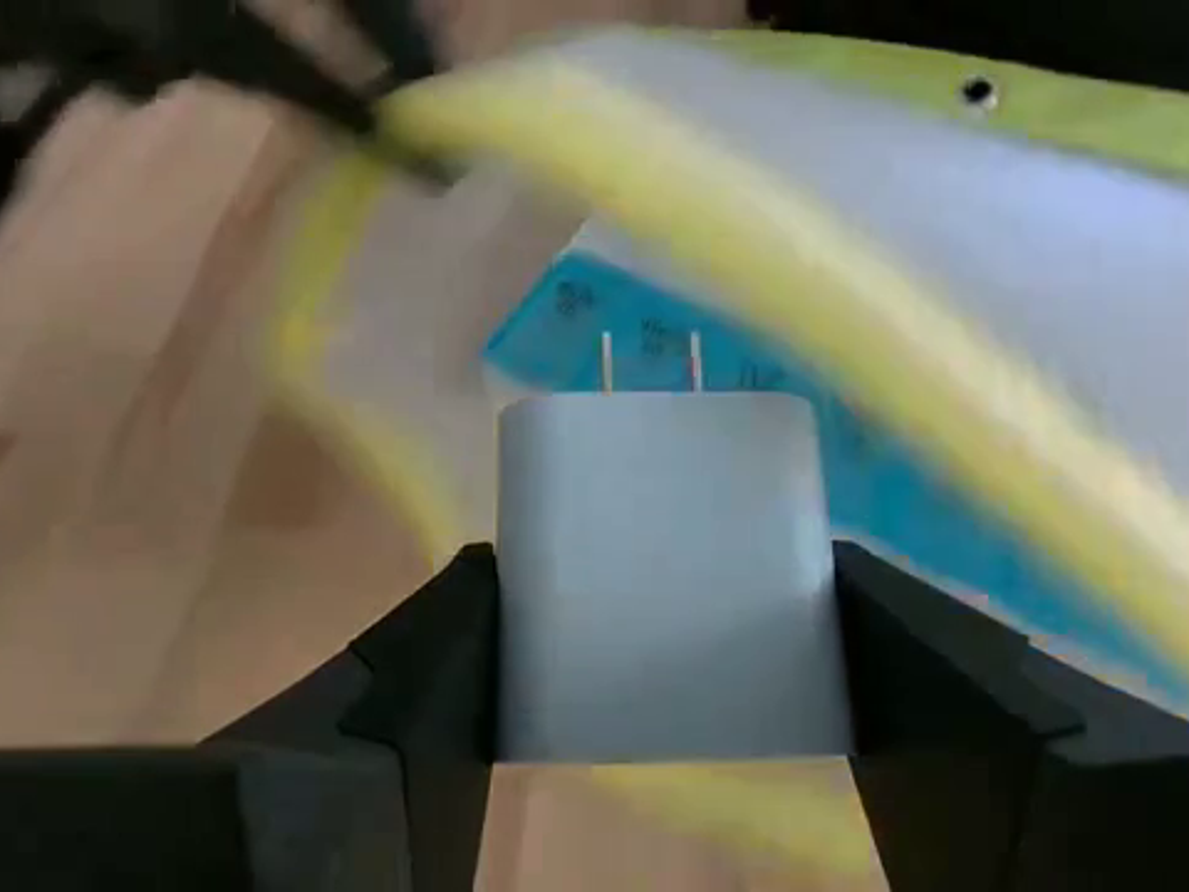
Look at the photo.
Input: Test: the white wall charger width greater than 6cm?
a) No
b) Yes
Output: a) No
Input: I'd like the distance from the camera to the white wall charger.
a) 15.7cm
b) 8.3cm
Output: b) 8.3cm
